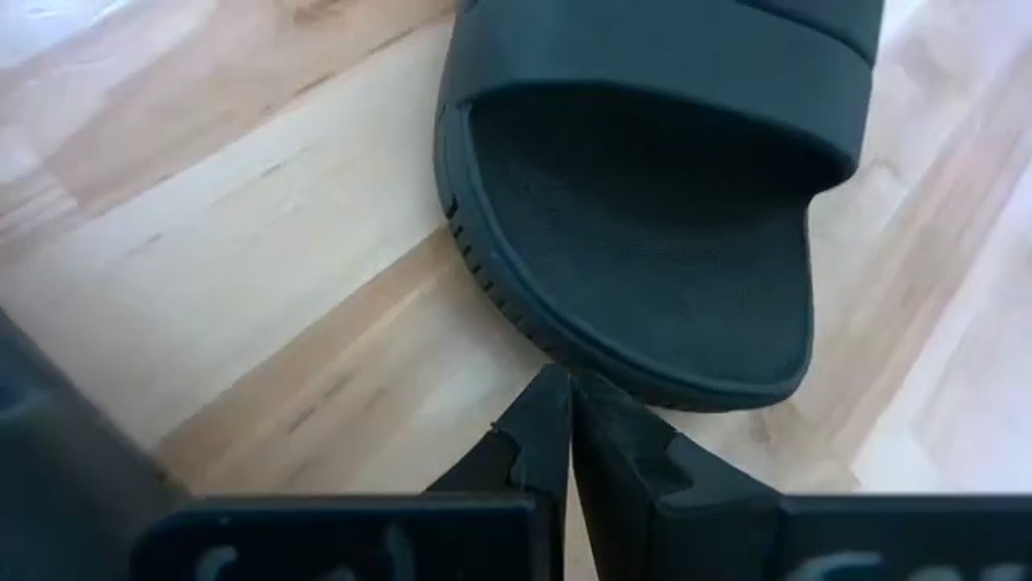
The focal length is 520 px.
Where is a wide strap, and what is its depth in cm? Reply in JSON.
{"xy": [721, 55], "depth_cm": 10.3}
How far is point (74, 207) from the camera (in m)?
0.106
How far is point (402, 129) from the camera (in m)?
0.132
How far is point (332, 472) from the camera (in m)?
0.109
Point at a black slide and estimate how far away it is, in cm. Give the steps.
Pixel: (650, 121)
Endpoints: (442, 205), (807, 205)
Size in pixels = 807 - 442 = 365 px
Real size: about 8.8 cm
Depth = focal length * real size / size in pixels = 520 * 8.8 / 365 = 12.5 cm
